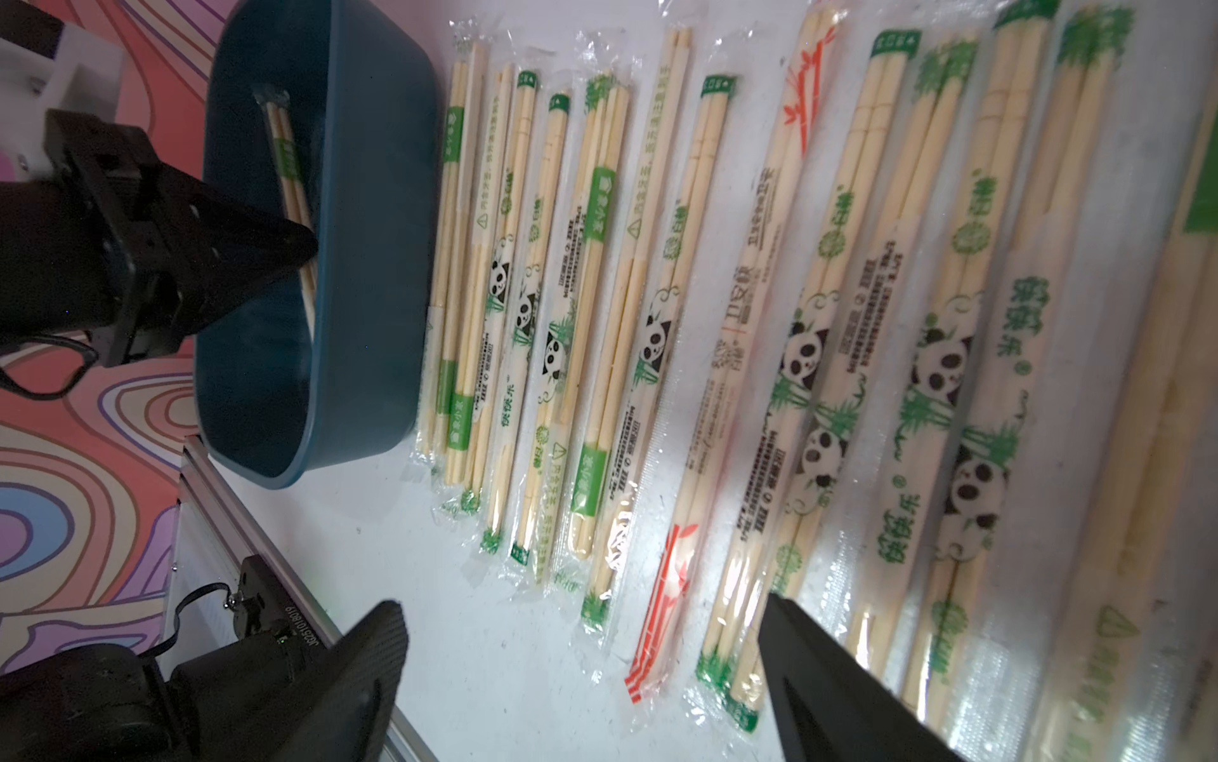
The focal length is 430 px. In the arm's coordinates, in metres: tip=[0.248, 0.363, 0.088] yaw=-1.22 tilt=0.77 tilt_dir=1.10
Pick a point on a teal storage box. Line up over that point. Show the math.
Teal storage box: at (260, 419)
Where the gripper would land: (700, 546)
Error right in the image ~ -0.302 m
Error up in the image ~ 0.037 m
Image right, in the arm's axes = (cos(yaw), sin(yaw)) = (cos(-1.22), sin(-1.22)) = (0.344, -0.939)
Image up, in the arm's axes = (-sin(yaw), cos(yaw)) = (0.939, 0.344)
Move = error right * image right + error up * image up = -0.302 * (0.344, -0.939) + 0.037 * (0.939, 0.344) = (-0.069, 0.296) m
Target = tip + move = (0.248, 0.363) + (-0.069, 0.296) = (0.179, 0.659) m
Distance to move = sqrt((-0.069)**2 + 0.296**2) = 0.304 m
Lined up before the move (within 0.02 m)? 0.304 >= 0.02, so no
